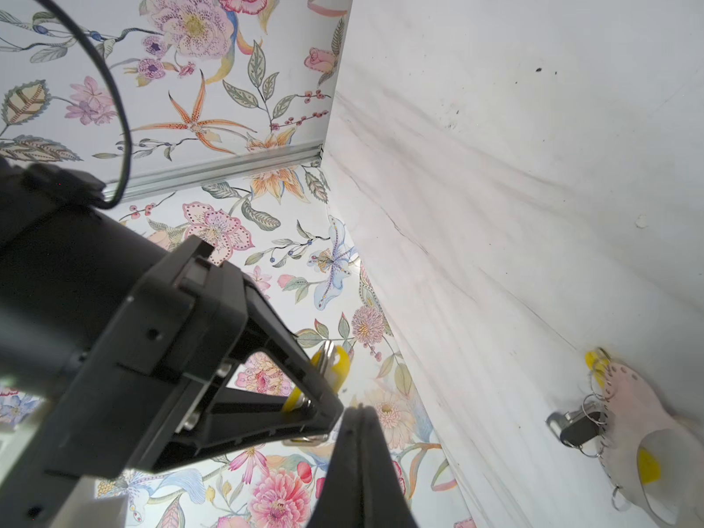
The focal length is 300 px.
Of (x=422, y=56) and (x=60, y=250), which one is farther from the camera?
(x=422, y=56)

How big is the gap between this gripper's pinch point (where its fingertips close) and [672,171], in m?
0.250

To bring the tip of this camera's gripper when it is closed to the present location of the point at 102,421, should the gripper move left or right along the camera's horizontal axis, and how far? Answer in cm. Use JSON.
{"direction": "left", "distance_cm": 6.3}

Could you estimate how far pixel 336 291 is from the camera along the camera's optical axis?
762 mm

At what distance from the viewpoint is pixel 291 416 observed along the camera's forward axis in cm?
14.4

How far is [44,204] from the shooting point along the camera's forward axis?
0.092m

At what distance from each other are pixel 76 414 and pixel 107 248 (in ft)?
0.156

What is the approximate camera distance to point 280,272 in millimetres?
746

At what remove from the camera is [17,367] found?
8.9 centimetres

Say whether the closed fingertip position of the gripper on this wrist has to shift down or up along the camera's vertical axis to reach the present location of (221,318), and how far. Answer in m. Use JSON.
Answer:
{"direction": "up", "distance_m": 0.034}

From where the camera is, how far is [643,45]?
18.0 centimetres

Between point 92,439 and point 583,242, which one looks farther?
point 583,242

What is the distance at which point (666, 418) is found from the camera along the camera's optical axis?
234mm

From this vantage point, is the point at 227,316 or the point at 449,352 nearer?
the point at 227,316

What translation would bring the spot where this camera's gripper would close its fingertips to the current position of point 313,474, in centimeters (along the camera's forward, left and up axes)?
(52.9, 7.9, -35.7)

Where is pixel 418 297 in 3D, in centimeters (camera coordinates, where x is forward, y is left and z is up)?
(53.2, -12.1, -5.6)

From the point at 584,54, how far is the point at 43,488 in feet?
1.113

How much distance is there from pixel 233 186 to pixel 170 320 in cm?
77.3

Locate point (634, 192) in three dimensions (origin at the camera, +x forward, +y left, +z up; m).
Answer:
(0.208, -0.206, 0.049)

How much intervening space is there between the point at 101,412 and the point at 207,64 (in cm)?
61.7

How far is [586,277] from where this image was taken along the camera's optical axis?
10.10 inches

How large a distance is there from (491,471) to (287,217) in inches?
26.19

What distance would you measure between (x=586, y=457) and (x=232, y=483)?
591mm

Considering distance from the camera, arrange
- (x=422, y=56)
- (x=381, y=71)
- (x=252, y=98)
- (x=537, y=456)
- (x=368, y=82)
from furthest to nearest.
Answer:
1. (x=252, y=98)
2. (x=368, y=82)
3. (x=381, y=71)
4. (x=537, y=456)
5. (x=422, y=56)

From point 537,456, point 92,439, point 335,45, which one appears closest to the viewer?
point 92,439

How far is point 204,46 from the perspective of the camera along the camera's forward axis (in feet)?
1.648

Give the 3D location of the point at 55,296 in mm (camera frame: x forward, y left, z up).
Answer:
(88, 85, -9)
